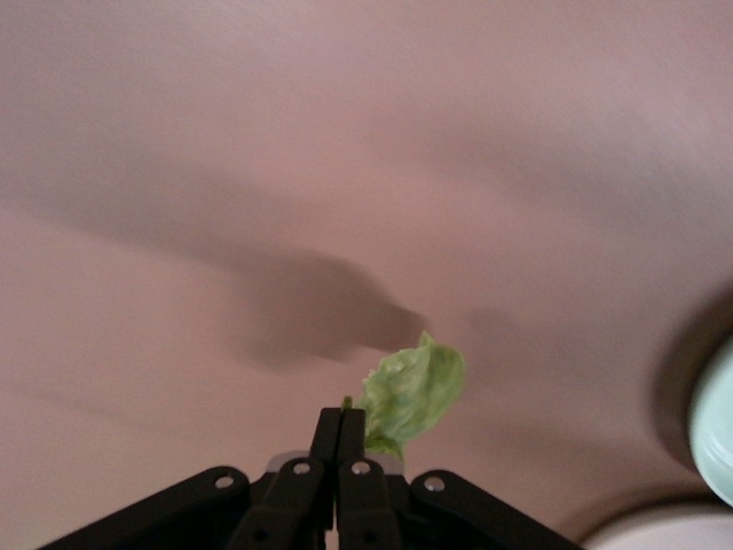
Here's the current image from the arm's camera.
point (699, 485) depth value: 32 centimeters
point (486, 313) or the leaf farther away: Point (486, 313)
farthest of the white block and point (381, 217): White block not found
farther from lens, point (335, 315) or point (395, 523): Point (335, 315)
